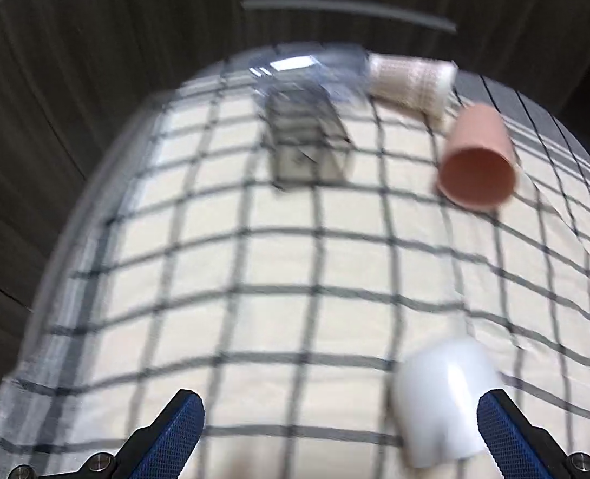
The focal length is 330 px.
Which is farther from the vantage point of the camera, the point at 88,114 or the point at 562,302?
the point at 88,114

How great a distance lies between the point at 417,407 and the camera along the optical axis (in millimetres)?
159

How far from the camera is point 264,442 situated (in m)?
0.185

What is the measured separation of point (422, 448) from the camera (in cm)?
14.8

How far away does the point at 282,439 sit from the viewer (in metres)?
0.185

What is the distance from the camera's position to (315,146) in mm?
321

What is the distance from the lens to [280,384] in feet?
0.675

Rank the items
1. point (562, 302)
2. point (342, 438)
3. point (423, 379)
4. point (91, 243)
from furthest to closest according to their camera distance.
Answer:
point (91, 243) > point (562, 302) > point (342, 438) > point (423, 379)

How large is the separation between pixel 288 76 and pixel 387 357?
27.6 centimetres

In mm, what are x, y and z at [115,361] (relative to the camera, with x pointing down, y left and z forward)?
(86, 141, 216)

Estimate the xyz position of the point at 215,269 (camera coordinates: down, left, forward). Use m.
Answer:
(0.022, 0.062, 0.254)

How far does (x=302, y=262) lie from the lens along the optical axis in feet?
0.838

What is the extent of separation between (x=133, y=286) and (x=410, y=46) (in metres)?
0.924

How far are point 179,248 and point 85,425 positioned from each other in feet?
0.533

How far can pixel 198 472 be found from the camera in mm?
174

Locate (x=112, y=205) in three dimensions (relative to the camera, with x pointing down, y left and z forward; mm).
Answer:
(-40, 182, 296)

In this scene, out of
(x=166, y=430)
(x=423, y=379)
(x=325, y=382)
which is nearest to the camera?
(x=166, y=430)

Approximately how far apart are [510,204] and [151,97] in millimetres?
1241

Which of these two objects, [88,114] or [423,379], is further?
[88,114]

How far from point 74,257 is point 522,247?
106.4cm

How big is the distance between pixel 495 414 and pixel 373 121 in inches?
12.93

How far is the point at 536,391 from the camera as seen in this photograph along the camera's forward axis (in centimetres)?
18.9
